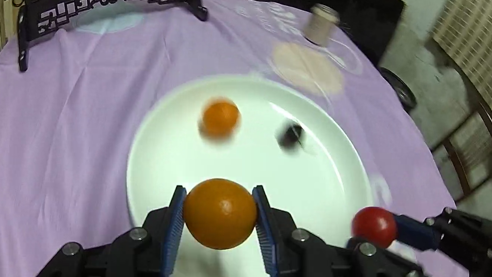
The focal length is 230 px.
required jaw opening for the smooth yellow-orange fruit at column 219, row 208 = 3 cm.
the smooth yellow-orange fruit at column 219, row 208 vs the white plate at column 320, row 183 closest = The smooth yellow-orange fruit.
